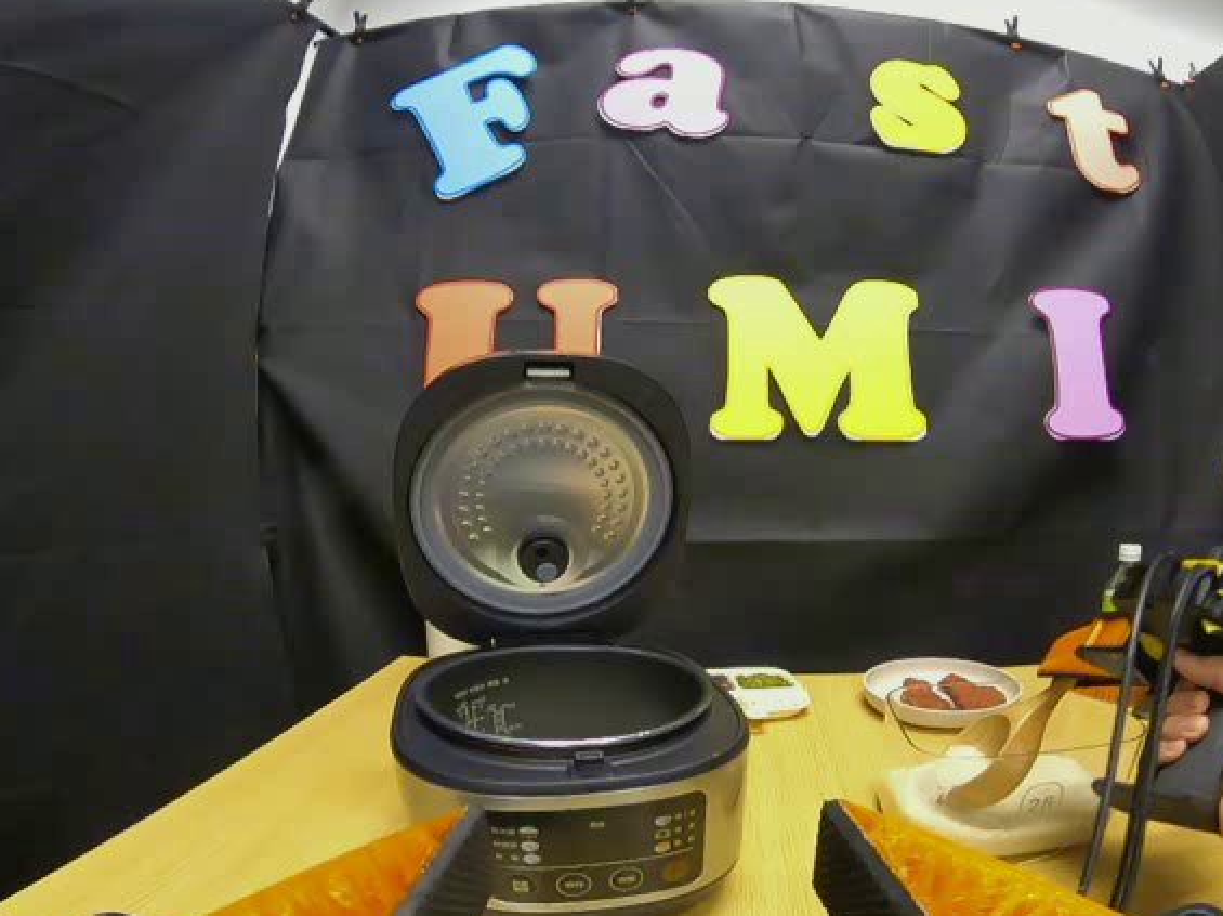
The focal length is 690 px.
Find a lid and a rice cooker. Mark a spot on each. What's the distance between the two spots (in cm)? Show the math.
Lid: pixel (546, 432), depth ≈ 48.2 cm
Rice cooker: pixel (527, 572), depth ≈ 52.1 cm
Difference across the image ≈ 11.9 cm
Depth difference = 52.1 - 48.2 = 3.9 cm
Total distance = √(difference across the image² + depth difference²) = √(11.9² + 3.9²) = 12.5 cm
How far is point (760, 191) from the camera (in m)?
1.006
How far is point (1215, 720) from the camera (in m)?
0.253
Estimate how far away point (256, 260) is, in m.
0.895
